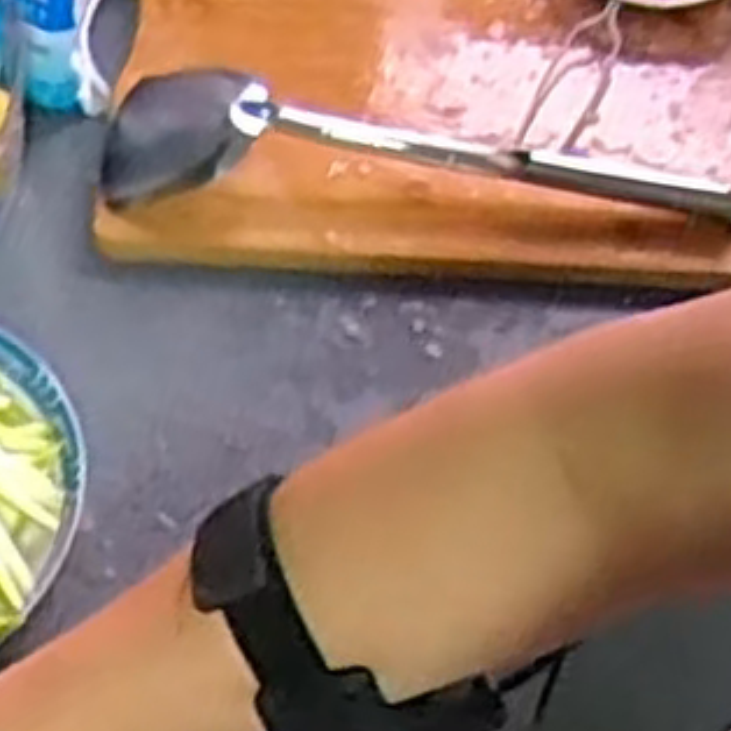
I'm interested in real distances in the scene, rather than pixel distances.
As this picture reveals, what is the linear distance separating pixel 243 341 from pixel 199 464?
0.076 metres

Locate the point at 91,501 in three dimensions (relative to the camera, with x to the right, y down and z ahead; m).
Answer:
(-0.130, 0.064, 0.726)

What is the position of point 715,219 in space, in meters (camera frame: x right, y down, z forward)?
(0.187, -0.078, 0.822)

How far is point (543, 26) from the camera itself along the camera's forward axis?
88.5 cm

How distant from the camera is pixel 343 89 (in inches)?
34.30

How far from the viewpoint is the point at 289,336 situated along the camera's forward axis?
79.4 centimetres

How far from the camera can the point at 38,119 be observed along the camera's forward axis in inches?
33.07

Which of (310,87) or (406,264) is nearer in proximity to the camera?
(406,264)

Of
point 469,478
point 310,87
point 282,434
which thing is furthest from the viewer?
point 310,87

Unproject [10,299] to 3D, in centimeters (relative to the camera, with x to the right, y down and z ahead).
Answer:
(-18.5, -3.5, 79.6)

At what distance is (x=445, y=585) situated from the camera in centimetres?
41.1

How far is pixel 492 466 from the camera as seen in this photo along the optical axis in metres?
0.399

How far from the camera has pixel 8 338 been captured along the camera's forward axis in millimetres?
727

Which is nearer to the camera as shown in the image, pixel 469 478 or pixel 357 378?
pixel 469 478

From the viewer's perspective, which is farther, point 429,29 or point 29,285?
point 429,29

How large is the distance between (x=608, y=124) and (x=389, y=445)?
47.8 cm

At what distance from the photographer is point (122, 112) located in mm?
870

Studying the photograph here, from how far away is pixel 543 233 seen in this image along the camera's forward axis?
799mm

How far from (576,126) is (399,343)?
16.3cm

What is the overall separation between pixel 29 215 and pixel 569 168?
0.953ft

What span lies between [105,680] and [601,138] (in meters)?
0.496

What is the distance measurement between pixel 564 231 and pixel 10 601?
340 millimetres

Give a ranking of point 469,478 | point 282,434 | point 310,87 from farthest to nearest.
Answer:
point 310,87 → point 282,434 → point 469,478
